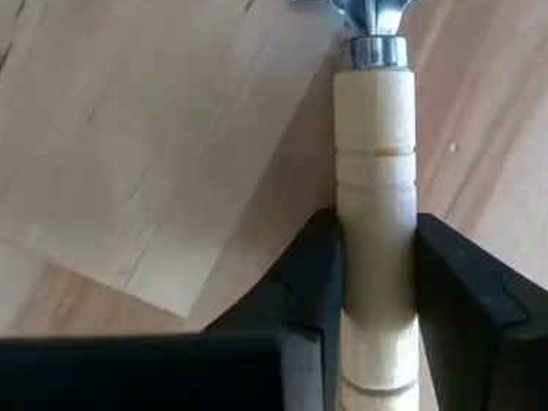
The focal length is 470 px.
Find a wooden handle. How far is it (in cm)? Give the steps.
Position in the image: (375, 92)
Endpoints: (343, 240), (412, 239)
Apparent size = √((412 - 343)² + (240 - 239)²) = 69 px
Physical size ≈ 1.3 cm
Depth = focal length · physical size / apparent size = 470 · 1.3 / 69 = 8.9 cm
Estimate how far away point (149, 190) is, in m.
0.092
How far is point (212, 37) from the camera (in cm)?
9.2
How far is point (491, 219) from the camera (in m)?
0.109
